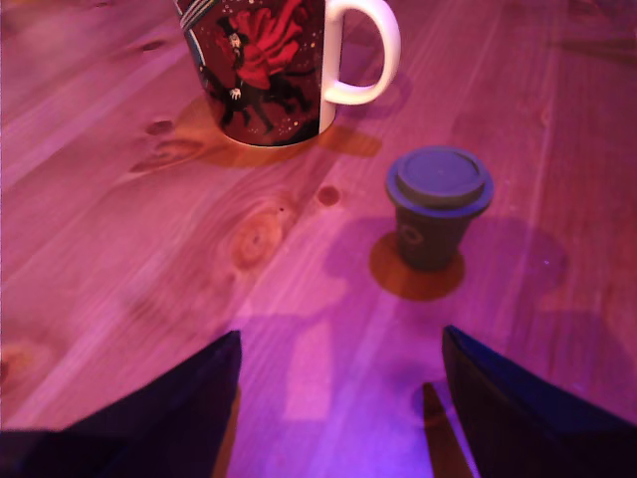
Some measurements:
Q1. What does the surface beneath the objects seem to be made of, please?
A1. It seems to be made of wood, with visible grain and knots.

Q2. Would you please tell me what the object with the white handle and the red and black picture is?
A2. It is a mug with a decorative illustration on it.

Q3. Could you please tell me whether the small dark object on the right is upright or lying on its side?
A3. Upright

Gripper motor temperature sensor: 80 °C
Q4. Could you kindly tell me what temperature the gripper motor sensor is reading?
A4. 80 °C

Q5. Which lies at the greater depth: the coffee cup at (261, 69) or the small dark coffee capsule at (437, 203)?
A5. the coffee cup

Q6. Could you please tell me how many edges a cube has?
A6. 12 edges

